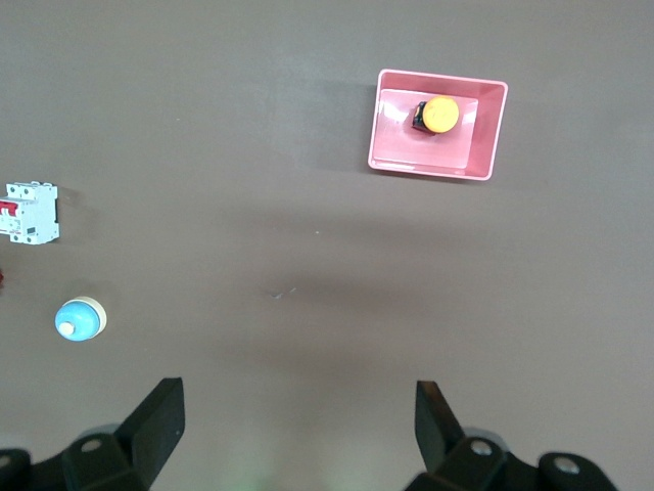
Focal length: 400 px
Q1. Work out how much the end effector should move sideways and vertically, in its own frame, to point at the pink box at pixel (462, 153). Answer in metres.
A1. 0.189m to the right, 0.140m up

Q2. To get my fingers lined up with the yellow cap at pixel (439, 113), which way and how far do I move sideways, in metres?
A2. 0.134m to the right

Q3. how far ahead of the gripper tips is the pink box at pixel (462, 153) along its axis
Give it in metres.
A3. 0.371m

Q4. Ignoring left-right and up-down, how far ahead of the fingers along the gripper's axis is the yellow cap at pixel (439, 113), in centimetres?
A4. 28.7cm

